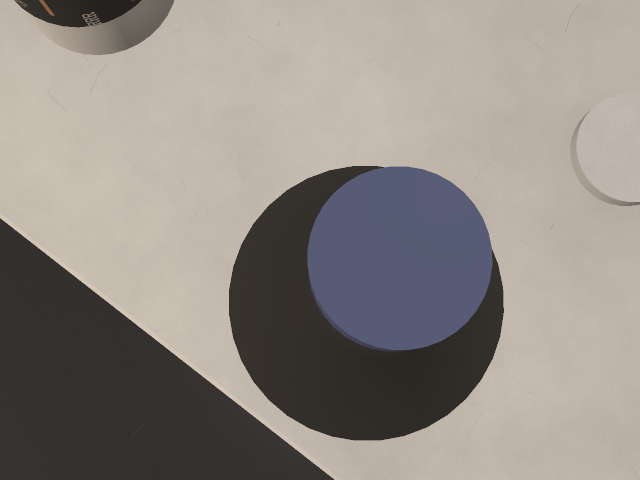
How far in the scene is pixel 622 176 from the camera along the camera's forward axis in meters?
0.458

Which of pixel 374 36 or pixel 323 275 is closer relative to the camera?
pixel 323 275

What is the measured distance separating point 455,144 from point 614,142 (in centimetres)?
7.2

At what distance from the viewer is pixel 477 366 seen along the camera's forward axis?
265 mm

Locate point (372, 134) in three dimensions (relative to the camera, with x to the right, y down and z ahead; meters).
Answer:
(0.025, -0.050, 0.472)

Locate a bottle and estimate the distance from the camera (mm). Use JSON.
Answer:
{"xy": [378, 290], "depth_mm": 162}

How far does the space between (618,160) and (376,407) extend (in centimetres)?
25.4

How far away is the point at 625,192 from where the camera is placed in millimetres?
457

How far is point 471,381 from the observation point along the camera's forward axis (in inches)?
10.55

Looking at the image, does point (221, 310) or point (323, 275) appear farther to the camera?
point (221, 310)

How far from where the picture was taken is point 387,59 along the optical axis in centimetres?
47.7

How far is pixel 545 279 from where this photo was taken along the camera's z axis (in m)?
0.464

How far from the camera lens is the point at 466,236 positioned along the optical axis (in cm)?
16.3

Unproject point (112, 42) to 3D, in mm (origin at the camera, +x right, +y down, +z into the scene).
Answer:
(-96, -91, 463)

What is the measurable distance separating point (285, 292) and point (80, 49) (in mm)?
274

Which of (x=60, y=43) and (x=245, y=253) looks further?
(x=60, y=43)

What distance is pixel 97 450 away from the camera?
111.8 centimetres

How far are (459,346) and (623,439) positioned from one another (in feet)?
0.797
